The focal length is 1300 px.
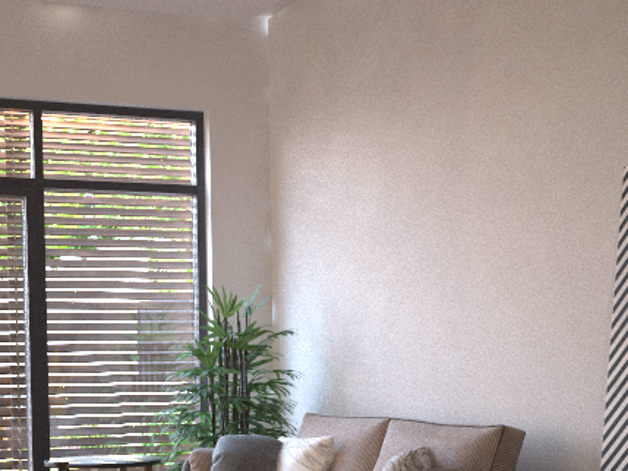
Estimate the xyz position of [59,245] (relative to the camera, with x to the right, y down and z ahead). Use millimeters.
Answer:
(-1664, 62, 8502)

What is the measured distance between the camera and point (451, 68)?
273 inches

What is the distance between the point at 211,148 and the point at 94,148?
30.7 inches

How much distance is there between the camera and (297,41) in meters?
8.67

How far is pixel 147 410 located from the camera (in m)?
8.65

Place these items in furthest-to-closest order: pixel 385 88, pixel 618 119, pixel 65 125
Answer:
1. pixel 65 125
2. pixel 385 88
3. pixel 618 119

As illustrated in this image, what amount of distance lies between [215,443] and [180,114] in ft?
7.53

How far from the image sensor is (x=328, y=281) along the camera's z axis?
321 inches

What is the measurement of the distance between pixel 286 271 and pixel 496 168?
254 cm

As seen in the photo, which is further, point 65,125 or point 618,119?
point 65,125

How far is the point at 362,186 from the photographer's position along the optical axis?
7.79 metres

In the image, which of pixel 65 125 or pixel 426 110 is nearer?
pixel 426 110

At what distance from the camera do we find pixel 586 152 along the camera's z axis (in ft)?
19.3

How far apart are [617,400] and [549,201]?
1.10 metres

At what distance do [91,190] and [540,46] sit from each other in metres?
3.51

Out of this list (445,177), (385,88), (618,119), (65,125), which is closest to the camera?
(618,119)

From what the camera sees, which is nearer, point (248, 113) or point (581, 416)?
point (581, 416)

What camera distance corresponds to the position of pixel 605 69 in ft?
19.0

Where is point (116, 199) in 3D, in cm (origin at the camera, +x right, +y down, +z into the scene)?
(-131, -23, 870)

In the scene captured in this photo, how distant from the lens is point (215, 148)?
886 cm

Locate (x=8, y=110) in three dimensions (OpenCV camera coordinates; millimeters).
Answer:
(-1959, -792, 8443)

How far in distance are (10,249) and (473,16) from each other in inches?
133

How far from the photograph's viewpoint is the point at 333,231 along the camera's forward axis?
320 inches
